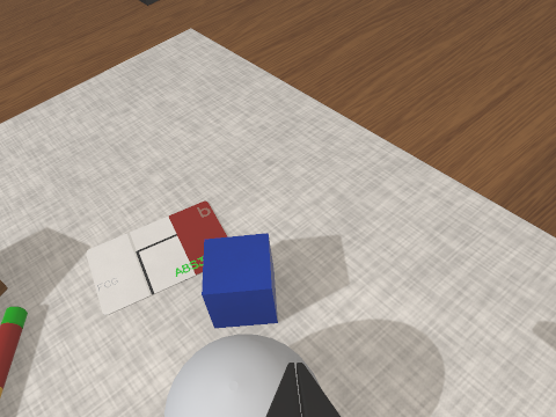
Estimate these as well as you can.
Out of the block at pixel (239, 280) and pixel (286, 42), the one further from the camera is pixel (286, 42).
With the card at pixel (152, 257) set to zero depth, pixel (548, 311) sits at -4.2 cm.
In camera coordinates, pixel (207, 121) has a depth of 38.8 cm.
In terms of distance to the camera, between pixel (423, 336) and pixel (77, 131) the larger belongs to pixel (77, 131).
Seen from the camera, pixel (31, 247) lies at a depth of 31.5 cm.
